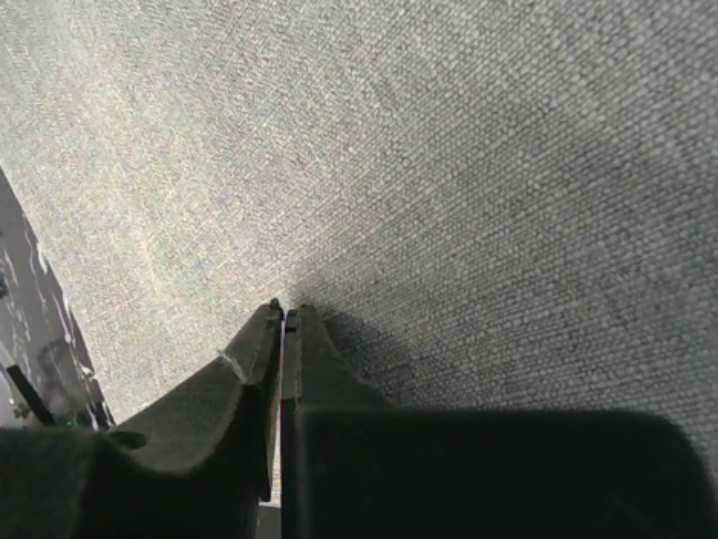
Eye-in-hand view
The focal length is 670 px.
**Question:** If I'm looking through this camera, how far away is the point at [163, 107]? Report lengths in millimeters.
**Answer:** The depth is 167 mm.

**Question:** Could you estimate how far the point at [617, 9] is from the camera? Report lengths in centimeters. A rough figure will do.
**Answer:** 8 cm, roughly.

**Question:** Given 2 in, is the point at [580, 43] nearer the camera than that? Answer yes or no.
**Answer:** No

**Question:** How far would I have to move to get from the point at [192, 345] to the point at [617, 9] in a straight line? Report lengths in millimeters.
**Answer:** Roughly 160 mm.

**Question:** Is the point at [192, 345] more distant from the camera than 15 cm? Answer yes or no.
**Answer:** Yes

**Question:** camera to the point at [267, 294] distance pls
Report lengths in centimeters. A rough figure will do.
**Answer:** Estimated at 16 cm.

